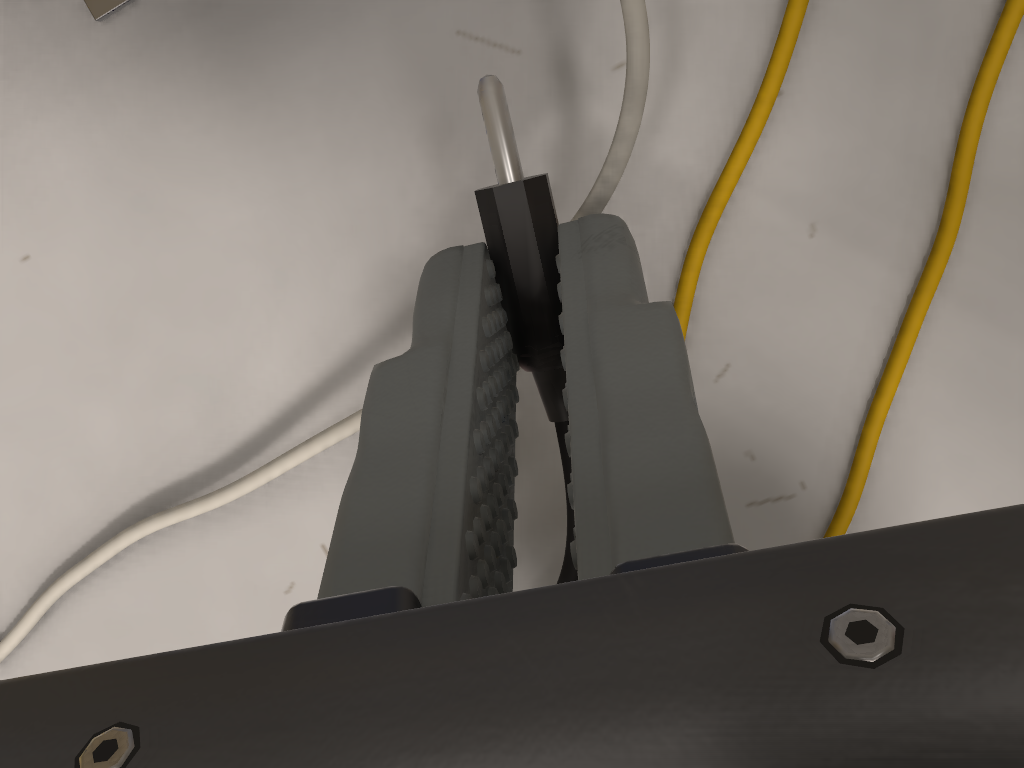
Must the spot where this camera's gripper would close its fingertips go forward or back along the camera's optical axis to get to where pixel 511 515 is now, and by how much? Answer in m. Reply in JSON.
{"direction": "back", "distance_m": 0.034}

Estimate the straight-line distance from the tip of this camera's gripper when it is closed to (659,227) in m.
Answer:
0.050

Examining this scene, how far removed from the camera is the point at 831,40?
7.07 inches

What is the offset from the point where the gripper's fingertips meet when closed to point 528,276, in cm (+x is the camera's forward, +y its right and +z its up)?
(-0.8, -0.1, 0.1)

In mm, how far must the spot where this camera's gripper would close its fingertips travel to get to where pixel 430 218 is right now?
52

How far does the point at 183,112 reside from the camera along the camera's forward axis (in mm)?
194

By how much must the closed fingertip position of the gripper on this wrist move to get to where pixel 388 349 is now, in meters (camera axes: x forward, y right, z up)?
(0.052, -0.030, -0.008)

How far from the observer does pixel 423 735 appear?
6.0cm

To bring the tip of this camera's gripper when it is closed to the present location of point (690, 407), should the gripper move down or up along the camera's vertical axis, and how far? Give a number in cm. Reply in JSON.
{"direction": "down", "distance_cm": 1.8}

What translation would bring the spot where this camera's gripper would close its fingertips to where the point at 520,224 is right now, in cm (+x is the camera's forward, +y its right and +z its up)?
(-1.0, -0.3, 0.8)

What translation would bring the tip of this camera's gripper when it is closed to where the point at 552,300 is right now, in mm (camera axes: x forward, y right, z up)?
(-7, 2, -3)

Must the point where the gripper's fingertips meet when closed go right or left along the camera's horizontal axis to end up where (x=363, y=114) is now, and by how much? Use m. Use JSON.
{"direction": "left", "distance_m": 0.033}

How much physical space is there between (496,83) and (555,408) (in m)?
0.050

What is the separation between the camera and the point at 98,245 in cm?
20.4

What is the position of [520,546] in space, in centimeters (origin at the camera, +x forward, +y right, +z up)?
(21.4, 0.2, -3.6)

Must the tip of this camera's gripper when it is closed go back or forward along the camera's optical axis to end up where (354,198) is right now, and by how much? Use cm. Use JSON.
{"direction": "forward", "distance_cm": 4.4}

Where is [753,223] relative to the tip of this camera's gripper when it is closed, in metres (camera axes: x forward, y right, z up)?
(0.038, 0.044, 0.016)

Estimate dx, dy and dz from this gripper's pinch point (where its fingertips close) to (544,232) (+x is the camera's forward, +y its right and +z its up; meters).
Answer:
(-0.009, 0.001, 0.007)
